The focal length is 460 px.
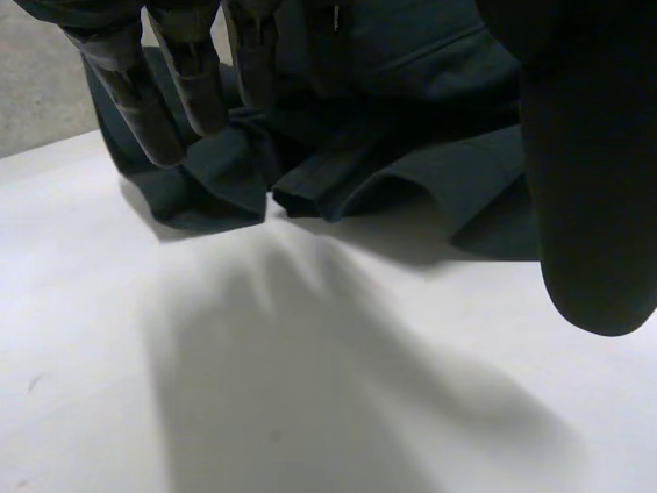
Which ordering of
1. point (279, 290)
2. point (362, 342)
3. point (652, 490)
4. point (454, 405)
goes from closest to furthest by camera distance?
point (652, 490)
point (454, 405)
point (362, 342)
point (279, 290)

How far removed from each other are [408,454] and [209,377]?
0.258ft

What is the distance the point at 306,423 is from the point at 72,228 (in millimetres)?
256

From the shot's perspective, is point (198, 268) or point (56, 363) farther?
point (198, 268)

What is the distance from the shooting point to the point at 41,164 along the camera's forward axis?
51.2 cm

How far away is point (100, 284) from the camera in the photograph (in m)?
0.244

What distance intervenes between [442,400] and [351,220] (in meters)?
0.128

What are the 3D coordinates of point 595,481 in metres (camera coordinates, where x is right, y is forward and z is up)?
(0.068, 0.111, -0.060)

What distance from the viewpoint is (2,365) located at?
0.656 feet

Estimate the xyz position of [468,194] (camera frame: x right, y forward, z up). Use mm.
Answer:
(60, 197, 22)

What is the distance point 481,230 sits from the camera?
8.17 inches

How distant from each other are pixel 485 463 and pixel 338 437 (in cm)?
4.2

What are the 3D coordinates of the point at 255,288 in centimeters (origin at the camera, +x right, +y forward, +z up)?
(-3.4, 21.1, -2.0)

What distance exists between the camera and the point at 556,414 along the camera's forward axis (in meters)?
0.128

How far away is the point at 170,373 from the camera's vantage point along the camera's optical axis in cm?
17.4

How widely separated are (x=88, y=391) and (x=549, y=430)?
0.162 meters

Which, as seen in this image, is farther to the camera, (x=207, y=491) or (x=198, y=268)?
(x=198, y=268)

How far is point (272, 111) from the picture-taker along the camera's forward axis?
27.5 cm

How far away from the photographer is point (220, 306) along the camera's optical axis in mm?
205

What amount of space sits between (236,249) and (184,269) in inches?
1.13

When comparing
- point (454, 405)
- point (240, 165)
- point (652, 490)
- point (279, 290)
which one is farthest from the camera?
point (240, 165)

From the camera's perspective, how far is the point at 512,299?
0.172 meters

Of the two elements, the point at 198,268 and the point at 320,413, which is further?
the point at 198,268
